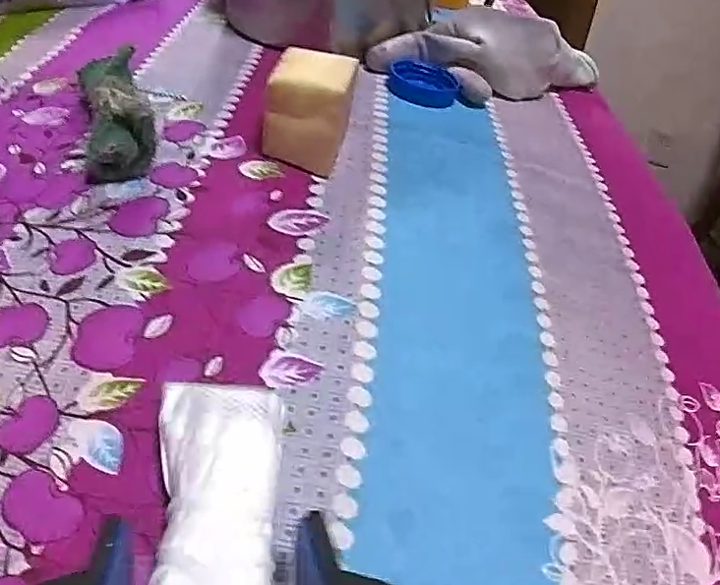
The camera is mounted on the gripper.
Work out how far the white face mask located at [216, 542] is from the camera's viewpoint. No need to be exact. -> approx. 12 cm
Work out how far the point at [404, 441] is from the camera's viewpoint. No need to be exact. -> approx. 17 cm
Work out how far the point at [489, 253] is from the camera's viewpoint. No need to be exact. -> approx. 24 cm
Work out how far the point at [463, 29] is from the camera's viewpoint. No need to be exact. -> approx. 33 cm
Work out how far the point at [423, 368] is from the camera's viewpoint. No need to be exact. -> approx. 19 cm
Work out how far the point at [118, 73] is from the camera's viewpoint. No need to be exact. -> approx. 26 cm
